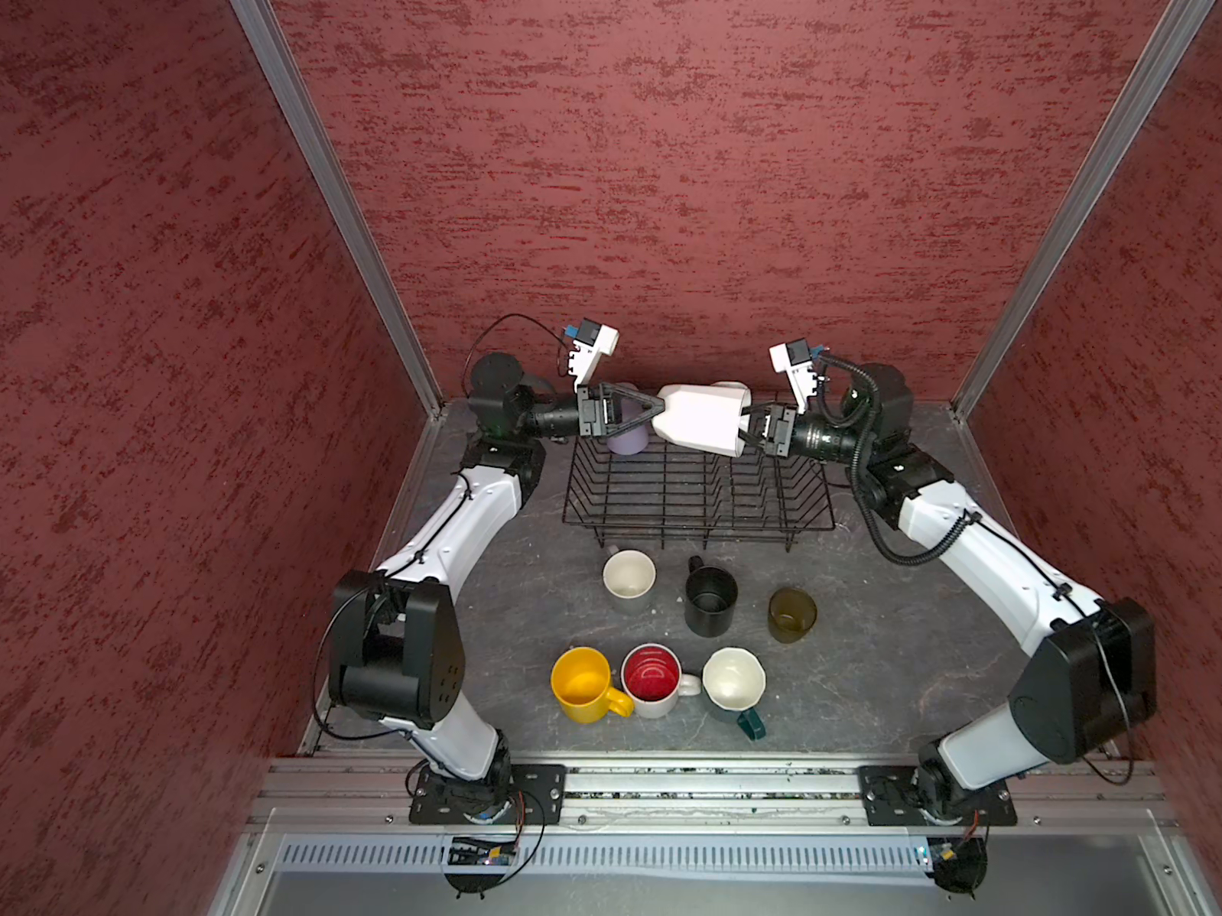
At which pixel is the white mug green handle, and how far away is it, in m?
(735, 677), 0.826 m
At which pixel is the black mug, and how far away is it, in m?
(710, 592), 0.909 m
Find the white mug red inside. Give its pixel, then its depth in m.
(653, 676), 0.852 m
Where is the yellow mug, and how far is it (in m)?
(581, 677), 0.838 m
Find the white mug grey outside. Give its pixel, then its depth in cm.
(626, 573), 90.2 cm
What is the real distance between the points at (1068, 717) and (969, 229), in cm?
81.7
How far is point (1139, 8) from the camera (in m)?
0.733
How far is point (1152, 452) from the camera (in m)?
0.785
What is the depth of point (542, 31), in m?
0.739
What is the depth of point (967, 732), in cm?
61.5
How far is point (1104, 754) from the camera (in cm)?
82.2
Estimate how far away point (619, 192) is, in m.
0.903
